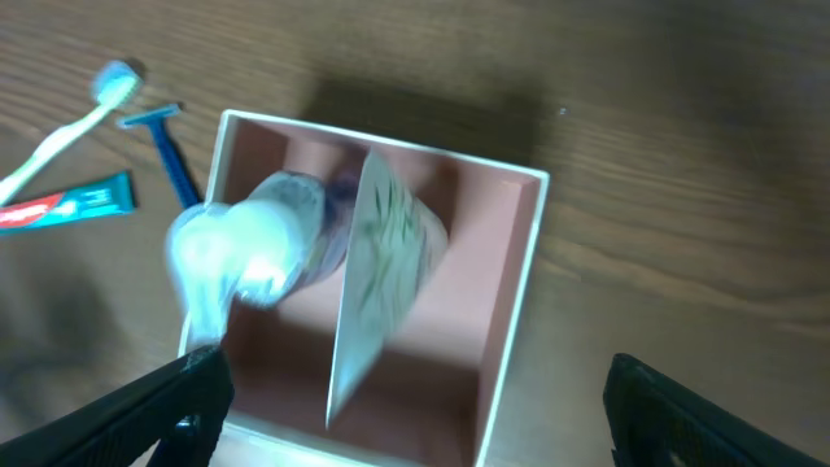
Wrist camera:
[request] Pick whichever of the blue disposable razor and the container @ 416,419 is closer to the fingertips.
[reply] container
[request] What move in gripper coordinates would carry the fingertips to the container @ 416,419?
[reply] right by 0.3 cm, then down by 18.4 cm, then forward by 15.3 cm
